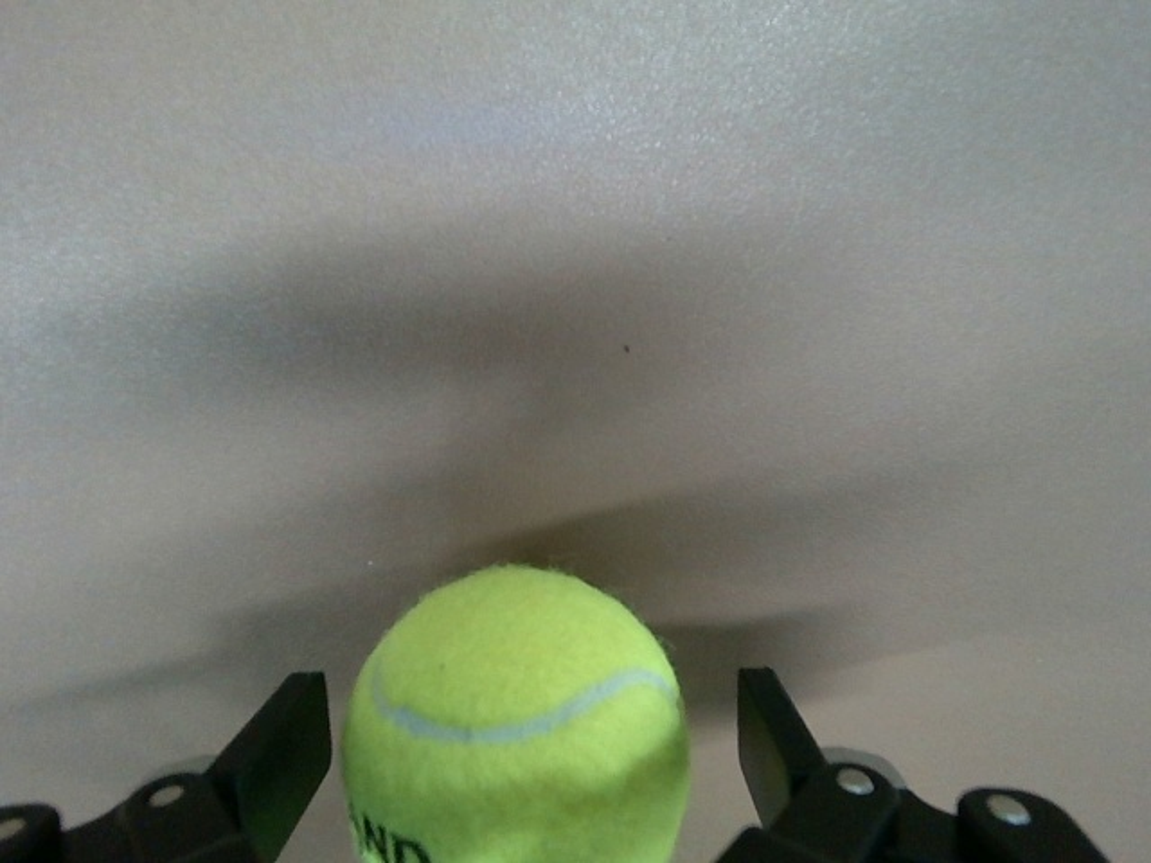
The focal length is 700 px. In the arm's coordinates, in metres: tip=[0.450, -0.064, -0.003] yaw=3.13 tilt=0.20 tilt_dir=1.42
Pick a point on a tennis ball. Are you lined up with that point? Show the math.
Tennis ball: pixel (517, 729)
Where the gripper would land: (535, 672)
Error right in the image ≈ 0.002 m
Error up in the image ≈ 0.027 m, after correcting for the viewing angle (in raw pixels, the point is below the landing spot)
Image right, in the arm's axes = (cos(yaw), sin(yaw)) = (cos(3.13), sin(3.13)) = (-1.000, 0.012)
Image up, in the arm's axes = (-sin(yaw), cos(yaw)) = (-0.012, -1.000)
Move = error right × image right + error up × image up = 0.002 × (-1.000, 0.012) + 0.027 × (-0.012, -1.000) = (-0.002, -0.027) m
New position = tip + move = (0.450, -0.064) + (-0.002, -0.027) = (0.448, -0.091) m
Distance to move = √((-0.002)² + (-0.027)²) = 0.027 m
Lined up (within 0.02 m)? 0.027 ≥ 0.02, so no
